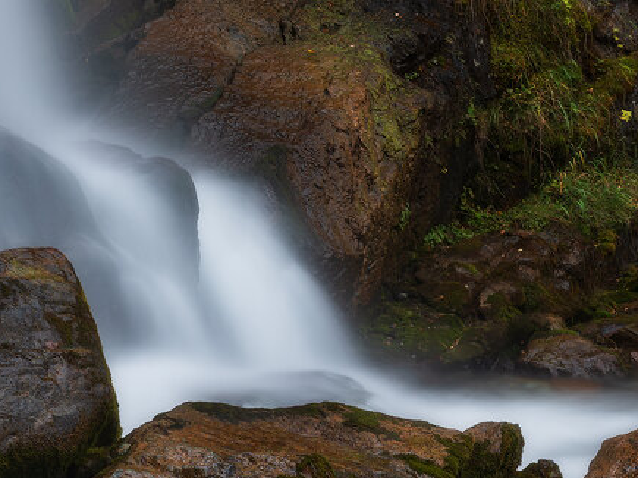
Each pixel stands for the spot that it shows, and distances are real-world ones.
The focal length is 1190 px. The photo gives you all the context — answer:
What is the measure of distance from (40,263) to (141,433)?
96 centimetres

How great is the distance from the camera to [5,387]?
486 centimetres

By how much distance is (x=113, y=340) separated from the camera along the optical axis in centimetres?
708

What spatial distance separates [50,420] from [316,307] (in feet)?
12.0

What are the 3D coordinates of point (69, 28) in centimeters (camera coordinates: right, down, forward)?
(-222, -187, 1087)

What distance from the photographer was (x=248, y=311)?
26.4ft

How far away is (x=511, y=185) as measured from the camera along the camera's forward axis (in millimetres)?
10108

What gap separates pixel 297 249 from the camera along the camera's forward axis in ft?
27.6

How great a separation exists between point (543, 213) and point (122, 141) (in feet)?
11.3

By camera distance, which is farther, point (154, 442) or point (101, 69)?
point (101, 69)

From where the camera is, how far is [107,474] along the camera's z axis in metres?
4.70

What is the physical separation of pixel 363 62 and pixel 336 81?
315mm

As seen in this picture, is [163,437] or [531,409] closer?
[163,437]

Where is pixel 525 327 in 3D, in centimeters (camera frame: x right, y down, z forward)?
(152, 65, 866)

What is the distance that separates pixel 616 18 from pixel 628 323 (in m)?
3.40

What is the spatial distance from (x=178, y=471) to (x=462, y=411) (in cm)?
306

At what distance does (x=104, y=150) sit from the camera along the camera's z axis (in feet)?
28.4

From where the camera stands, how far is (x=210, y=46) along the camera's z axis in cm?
930

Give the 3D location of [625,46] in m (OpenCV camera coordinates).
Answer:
(2.86, -1.79, 11.17)

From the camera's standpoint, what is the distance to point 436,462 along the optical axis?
518 cm

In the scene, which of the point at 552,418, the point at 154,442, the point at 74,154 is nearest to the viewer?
the point at 154,442

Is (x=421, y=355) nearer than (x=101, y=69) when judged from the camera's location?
Yes

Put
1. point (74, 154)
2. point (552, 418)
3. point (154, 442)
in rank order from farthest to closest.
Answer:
point (74, 154), point (552, 418), point (154, 442)
